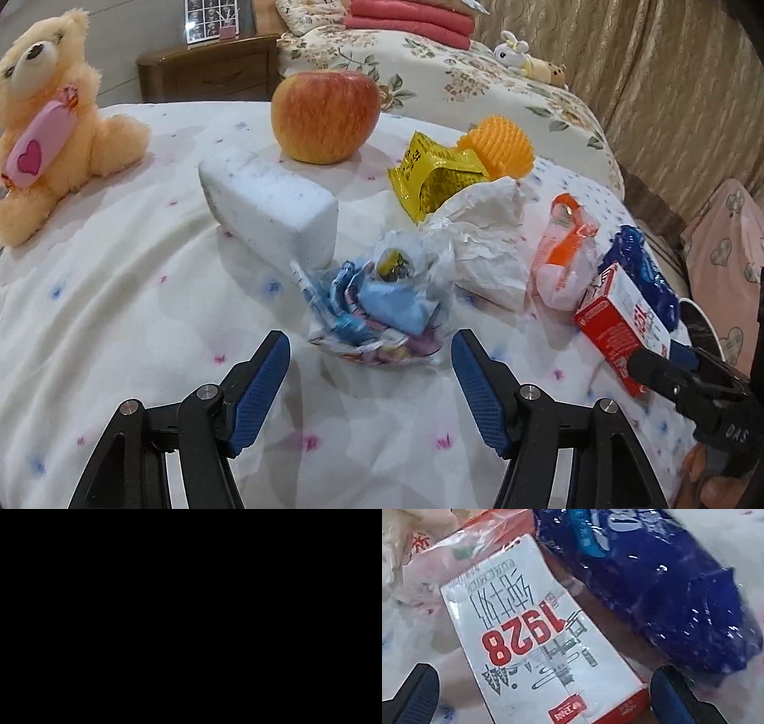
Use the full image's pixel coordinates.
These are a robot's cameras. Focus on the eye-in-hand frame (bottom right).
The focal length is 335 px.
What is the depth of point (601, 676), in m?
0.097
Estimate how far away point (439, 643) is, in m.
0.168
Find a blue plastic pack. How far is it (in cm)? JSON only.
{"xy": [644, 566], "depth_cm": 10.6}
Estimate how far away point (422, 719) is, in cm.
9.9
